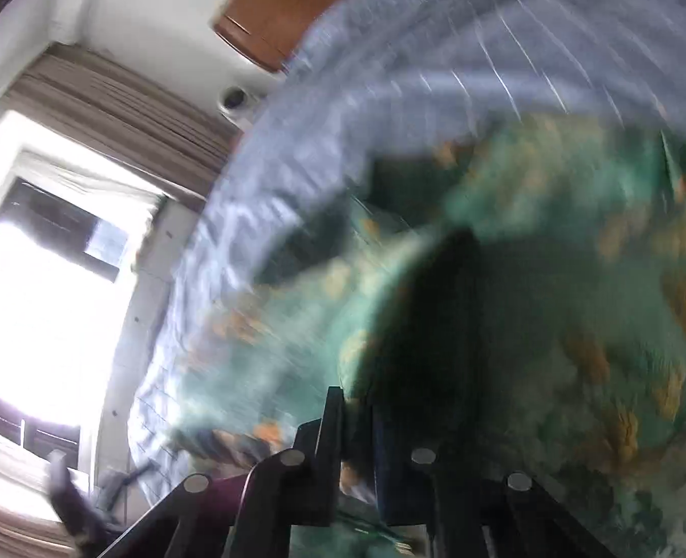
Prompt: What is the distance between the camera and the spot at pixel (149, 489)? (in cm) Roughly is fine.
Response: 42

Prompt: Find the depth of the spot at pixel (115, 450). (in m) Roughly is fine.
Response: 1.24

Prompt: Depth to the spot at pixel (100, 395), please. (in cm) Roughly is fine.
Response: 132

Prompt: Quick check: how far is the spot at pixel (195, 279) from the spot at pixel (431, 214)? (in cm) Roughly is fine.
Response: 57

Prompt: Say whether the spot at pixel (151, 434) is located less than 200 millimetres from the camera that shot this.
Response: No

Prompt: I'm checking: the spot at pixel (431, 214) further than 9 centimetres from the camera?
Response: Yes

